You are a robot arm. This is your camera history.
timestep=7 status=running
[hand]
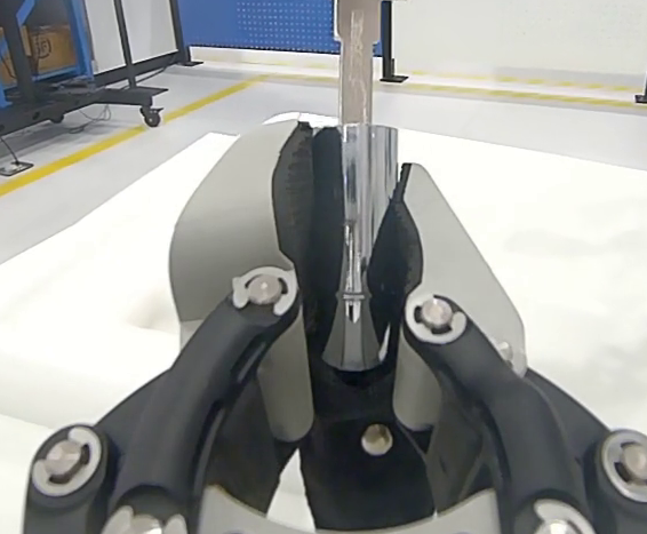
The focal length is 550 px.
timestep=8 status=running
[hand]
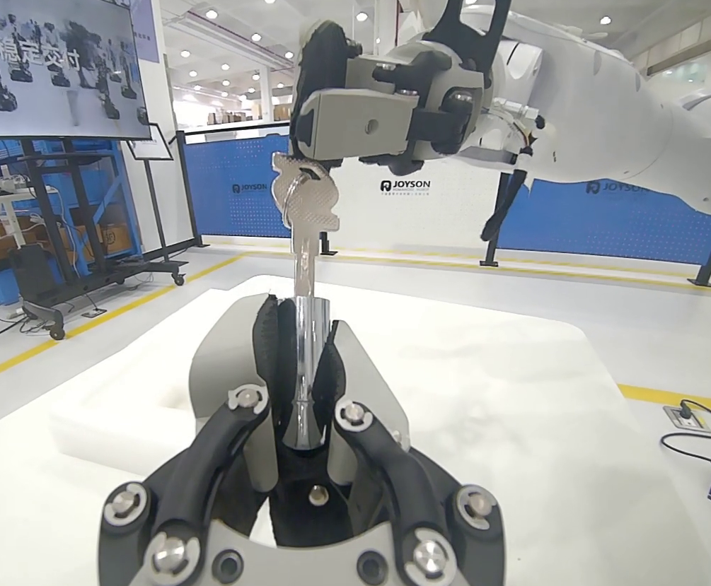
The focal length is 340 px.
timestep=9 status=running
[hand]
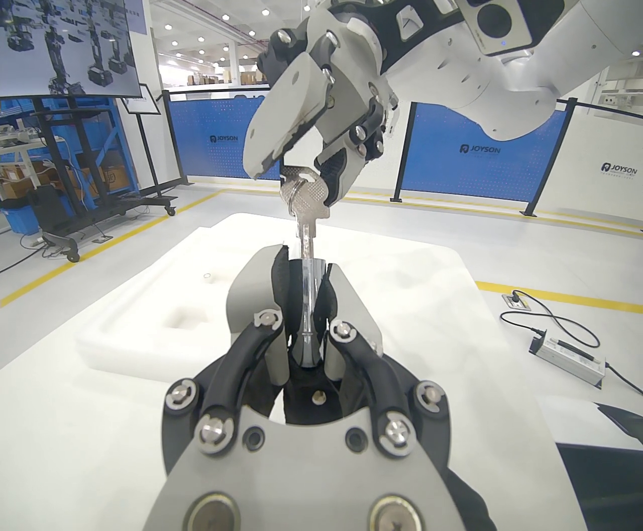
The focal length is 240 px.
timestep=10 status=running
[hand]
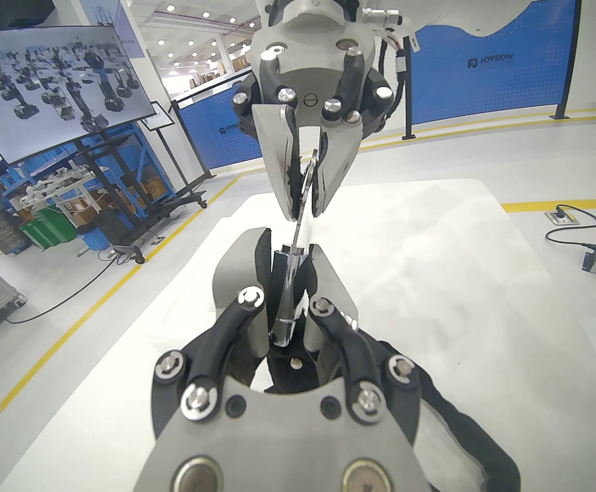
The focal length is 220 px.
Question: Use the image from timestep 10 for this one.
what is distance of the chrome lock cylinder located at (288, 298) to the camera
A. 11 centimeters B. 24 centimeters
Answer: A

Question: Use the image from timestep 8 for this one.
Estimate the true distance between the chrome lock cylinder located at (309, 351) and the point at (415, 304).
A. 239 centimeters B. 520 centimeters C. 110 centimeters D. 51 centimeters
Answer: D

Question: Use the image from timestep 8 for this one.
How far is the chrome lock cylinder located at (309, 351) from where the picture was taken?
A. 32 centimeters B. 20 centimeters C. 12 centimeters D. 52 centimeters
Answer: C

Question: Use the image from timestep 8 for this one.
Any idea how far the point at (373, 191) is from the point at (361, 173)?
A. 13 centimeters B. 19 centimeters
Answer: B

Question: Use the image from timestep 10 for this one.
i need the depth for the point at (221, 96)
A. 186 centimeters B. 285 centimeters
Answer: B

